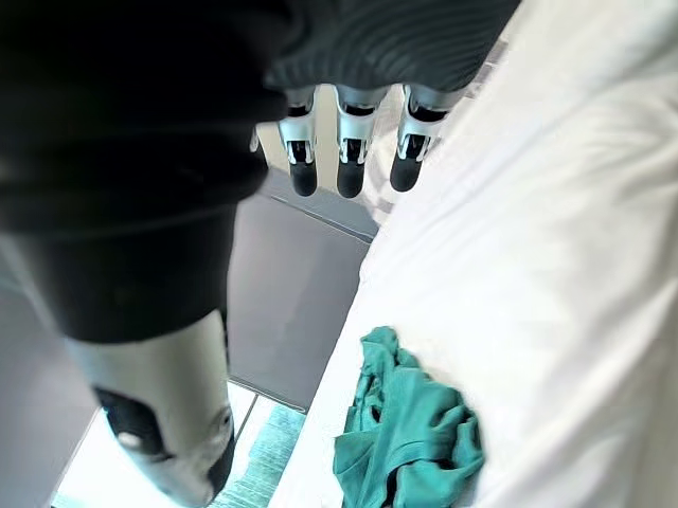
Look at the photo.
> Kindly provide the distance between the surface at x=643, y=37 and the surface at x=506, y=261. I need it in centimeters. Number only.
21.3
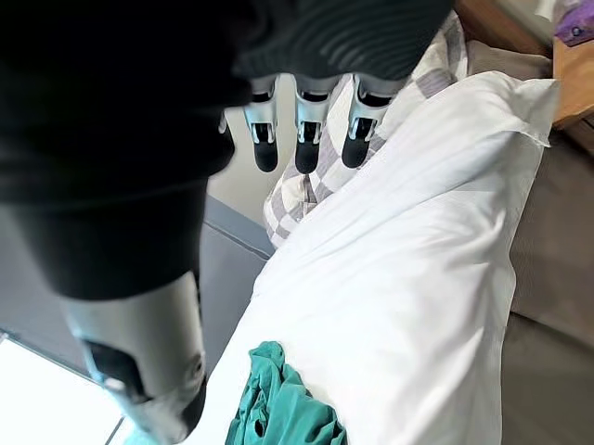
> Kindly provide the distance between the surface at x=292, y=428 and the surface at x=198, y=252. I need it in centimeters. Number only.
30.9
